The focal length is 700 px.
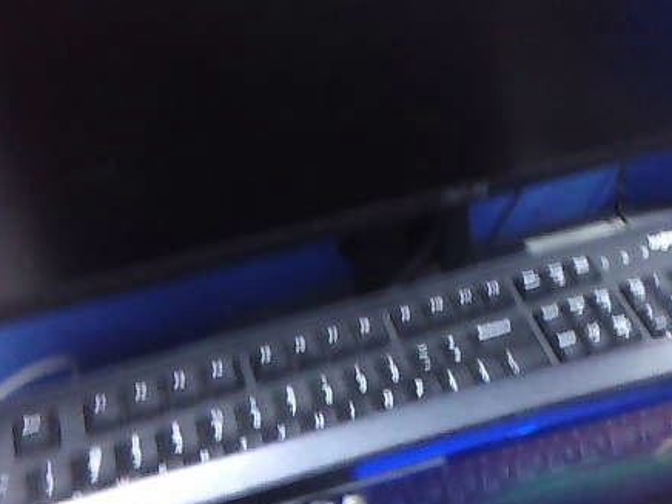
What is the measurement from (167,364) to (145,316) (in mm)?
114

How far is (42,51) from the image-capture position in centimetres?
26.8

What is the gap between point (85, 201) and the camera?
11.97 inches

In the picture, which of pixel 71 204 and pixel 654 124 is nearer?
pixel 71 204

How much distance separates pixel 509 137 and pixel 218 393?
0.669 ft

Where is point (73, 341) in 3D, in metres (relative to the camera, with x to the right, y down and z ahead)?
(-0.172, 0.058, 0.486)

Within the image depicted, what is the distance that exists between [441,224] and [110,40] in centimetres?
22.1

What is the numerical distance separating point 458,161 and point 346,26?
0.319 ft

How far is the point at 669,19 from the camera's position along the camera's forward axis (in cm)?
35.4

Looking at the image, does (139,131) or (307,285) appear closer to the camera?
(139,131)

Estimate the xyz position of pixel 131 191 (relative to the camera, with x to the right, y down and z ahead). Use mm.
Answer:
(-86, -26, 308)

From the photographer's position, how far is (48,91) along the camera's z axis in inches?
10.87

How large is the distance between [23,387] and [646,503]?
374 millimetres

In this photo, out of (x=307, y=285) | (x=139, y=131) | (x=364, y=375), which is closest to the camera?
(x=139, y=131)

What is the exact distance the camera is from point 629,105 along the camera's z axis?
1.237ft

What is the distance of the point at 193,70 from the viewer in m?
0.289

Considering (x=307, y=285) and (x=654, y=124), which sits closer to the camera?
(x=654, y=124)

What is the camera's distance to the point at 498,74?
13.29 inches

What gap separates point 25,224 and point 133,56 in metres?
0.083

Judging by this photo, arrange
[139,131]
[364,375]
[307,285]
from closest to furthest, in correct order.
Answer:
[139,131] → [364,375] → [307,285]

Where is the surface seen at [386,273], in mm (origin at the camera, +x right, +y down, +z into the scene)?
(31, 13, 434)

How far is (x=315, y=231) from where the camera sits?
0.353 meters

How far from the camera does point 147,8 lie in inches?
10.65
